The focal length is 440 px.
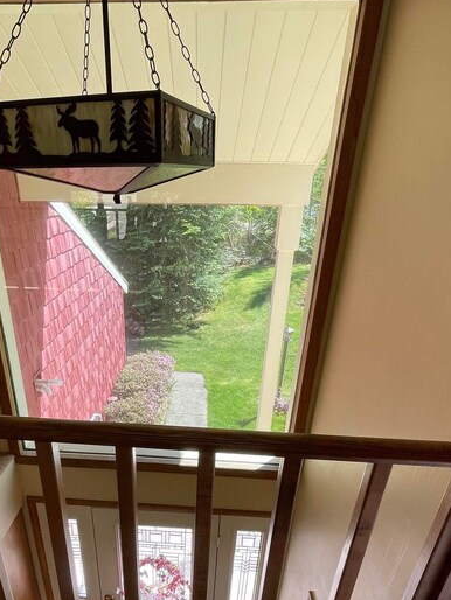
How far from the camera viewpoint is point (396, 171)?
1.72m

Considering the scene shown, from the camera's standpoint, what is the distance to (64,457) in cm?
259

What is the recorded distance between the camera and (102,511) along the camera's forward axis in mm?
2750

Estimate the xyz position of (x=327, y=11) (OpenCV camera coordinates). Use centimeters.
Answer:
(40, -116, 209)

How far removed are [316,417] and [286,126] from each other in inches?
62.7

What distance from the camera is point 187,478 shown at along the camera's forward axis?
2.66 meters

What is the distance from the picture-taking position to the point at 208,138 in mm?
1299

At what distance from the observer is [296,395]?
2490 mm

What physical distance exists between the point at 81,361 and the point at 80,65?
1.74 m

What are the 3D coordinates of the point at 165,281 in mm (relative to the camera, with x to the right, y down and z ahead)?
(-369, -92, 2653)

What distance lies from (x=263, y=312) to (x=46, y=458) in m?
1.94

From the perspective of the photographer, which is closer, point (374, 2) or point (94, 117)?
point (94, 117)

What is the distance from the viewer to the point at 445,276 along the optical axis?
1277mm

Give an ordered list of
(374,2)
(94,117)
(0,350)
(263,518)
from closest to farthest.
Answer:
(94,117) < (374,2) < (0,350) < (263,518)

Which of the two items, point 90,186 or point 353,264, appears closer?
point 90,186

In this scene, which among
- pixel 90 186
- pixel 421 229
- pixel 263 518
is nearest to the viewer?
pixel 90 186

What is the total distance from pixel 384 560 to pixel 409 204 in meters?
1.19

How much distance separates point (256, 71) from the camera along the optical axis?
238 cm

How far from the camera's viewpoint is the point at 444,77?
144cm

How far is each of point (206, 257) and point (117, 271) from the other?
1.86 feet

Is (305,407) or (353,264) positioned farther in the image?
(305,407)

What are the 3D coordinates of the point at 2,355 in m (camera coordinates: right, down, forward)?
(-1.25, 0.31, 2.32)

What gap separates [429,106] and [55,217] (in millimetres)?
2110
